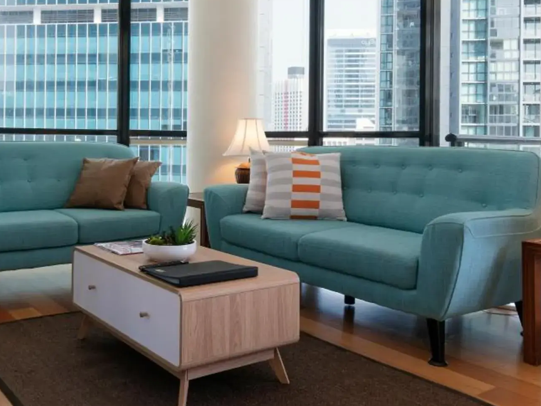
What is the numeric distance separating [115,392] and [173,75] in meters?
3.45

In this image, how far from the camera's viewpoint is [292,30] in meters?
5.03

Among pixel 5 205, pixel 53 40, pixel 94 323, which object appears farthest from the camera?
pixel 53 40

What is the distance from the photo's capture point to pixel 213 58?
477cm

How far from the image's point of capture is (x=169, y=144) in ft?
17.1

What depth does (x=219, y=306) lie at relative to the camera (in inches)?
82.9

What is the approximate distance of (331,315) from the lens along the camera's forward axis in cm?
330

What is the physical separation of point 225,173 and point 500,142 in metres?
1.98

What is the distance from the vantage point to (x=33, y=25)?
461cm

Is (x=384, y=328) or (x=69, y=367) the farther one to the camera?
(x=384, y=328)

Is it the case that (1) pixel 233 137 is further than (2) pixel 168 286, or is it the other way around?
(1) pixel 233 137

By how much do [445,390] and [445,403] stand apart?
0.12 meters

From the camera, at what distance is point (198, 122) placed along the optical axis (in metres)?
4.85

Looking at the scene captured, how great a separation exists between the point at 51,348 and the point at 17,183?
5.31 feet

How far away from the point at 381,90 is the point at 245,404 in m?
2.80

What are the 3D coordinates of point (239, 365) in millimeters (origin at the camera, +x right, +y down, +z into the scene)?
(-111, 558, 2226)

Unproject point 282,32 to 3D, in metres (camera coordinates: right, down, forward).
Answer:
(0.09, -1.37, 5.11)

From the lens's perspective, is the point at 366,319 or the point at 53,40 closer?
the point at 366,319

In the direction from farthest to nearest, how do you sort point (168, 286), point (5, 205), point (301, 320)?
point (5, 205)
point (301, 320)
point (168, 286)

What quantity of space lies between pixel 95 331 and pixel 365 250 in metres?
1.27

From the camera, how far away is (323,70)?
4.82m

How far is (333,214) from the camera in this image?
360 centimetres

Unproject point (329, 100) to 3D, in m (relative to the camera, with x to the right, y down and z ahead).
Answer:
(0.43, -0.77, 4.79)
